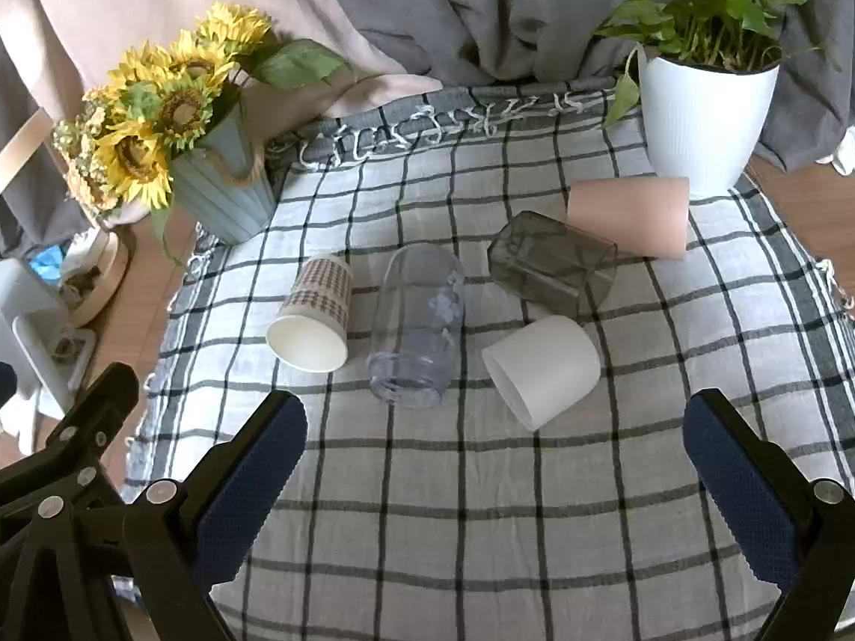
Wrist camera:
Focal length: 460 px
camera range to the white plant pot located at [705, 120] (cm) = 36.7
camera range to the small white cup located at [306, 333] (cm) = 35.1
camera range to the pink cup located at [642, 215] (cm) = 36.8
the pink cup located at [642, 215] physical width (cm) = 6.5
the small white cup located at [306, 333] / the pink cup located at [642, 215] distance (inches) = 11.6
